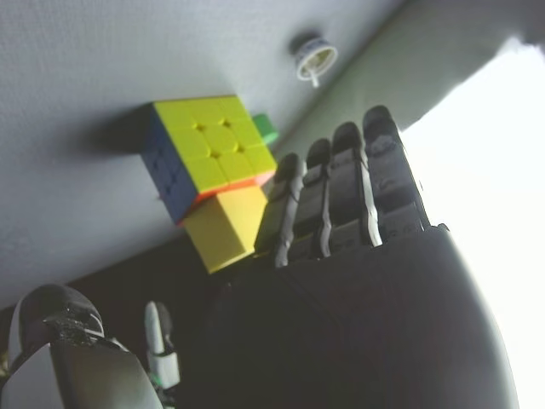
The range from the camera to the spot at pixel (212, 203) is 0.249 m.
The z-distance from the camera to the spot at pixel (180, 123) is 0.242 m.
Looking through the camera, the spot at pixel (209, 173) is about 0.238 m away.
